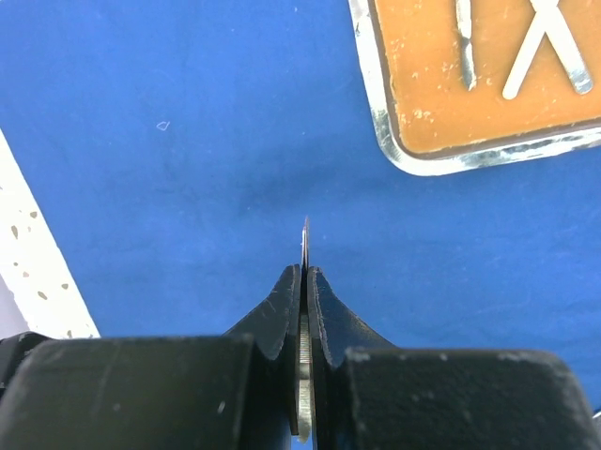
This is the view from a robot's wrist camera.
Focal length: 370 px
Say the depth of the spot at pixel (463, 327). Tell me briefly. The depth is 325 millimeters.
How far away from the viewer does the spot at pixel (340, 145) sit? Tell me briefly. Estimated at 304 millimeters.
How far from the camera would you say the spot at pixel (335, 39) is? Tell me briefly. That's 275 millimeters.
